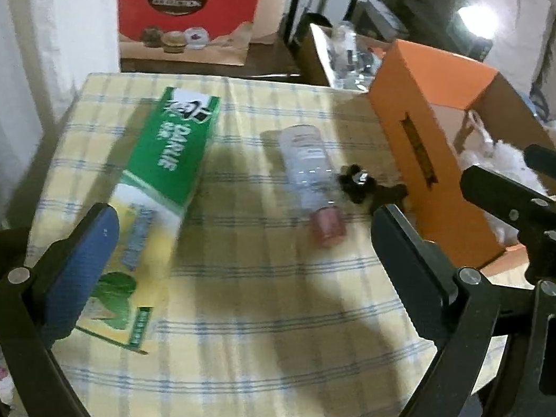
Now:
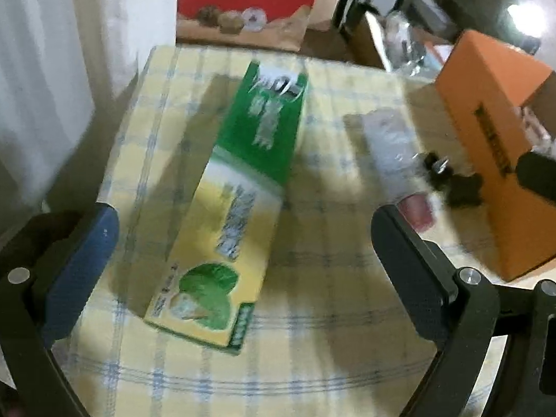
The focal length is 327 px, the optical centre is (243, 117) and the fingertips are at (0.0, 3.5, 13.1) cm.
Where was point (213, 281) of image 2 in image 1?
[115, 287]
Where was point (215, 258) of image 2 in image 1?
[117, 268]
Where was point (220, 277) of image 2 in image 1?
[121, 284]
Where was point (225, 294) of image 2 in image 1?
[125, 299]
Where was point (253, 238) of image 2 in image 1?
[151, 251]
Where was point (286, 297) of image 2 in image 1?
[195, 305]
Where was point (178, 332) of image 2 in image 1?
[91, 331]
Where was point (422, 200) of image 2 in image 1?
[334, 213]
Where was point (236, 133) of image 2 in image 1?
[144, 156]
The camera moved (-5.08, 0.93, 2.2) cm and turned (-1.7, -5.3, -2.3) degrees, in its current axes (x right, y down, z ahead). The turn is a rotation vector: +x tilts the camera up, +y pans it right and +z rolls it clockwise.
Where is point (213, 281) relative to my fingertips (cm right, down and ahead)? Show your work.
Same point in image 1: (115, 287)
Lens distortion: too large to triangulate
Depth ≈ 16.2 cm
Right of the camera ≈ -1.7 cm
Down from the camera ≈ 8.9 cm
From the fingertips = (right, down, depth) − fingertips = (-1.7, 8.9, 16.2) − (0.0, 3.5, 13.1) = (-1.7, 5.4, 3.1) cm
Between the fingers? no
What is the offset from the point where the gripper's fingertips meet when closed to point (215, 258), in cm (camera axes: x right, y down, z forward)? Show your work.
Same point in image 1: (117, 268)
Lens distortion: too large to triangulate
Depth ≈ 17.1 cm
Right of the camera ≈ -1.6 cm
Down from the camera ≈ 7.9 cm
From the fingertips = (right, down, depth) − fingertips = (-1.6, 7.9, 17.1) − (0.0, 3.5, 13.1) = (-1.6, 4.4, 4.0) cm
Between the fingers? no
